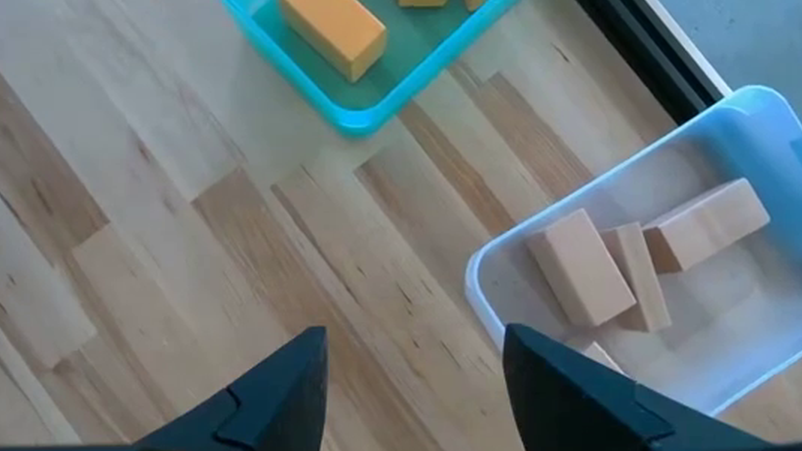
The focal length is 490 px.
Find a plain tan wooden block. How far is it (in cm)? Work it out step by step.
Location: (711, 222)
Opposite edges: (652, 255), (756, 196)
Span in the image = sqrt((756 - 652)^2 + (255 - 196)^2) = 120 px
Physical span: about 6.6 cm
Depth = focal length * physical span / span in the image = 490 * 6.6 / 120 = 26.9 cm
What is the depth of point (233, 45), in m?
0.303
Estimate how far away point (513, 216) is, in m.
0.304
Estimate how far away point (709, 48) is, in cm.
32.6
